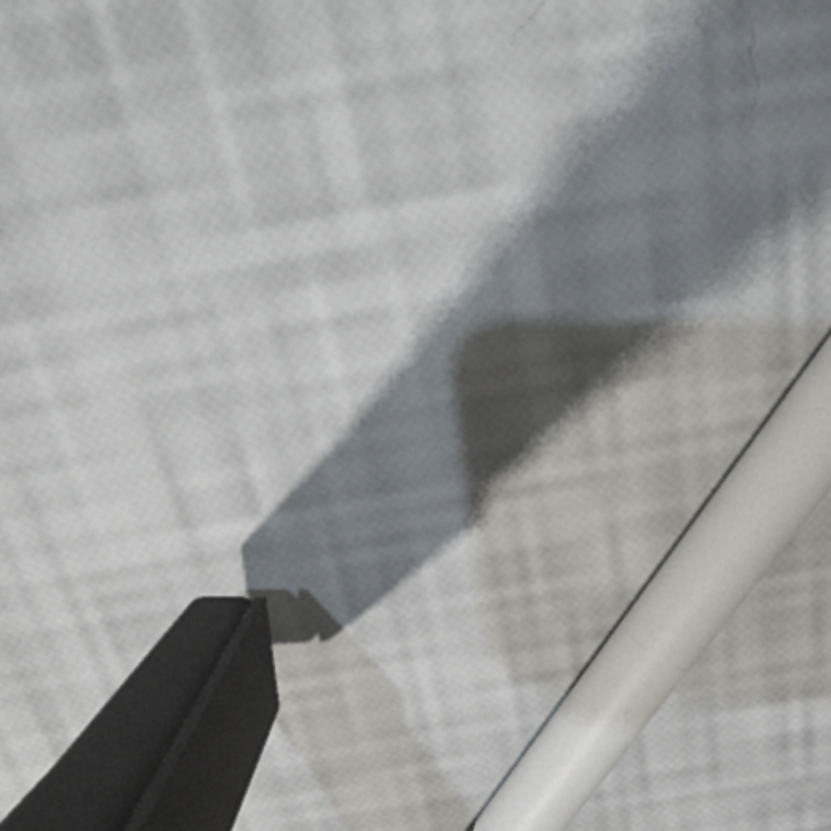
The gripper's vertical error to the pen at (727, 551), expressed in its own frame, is 1.3 cm up.
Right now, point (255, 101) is 7.0 cm from the gripper tips.
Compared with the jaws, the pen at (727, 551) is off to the right.
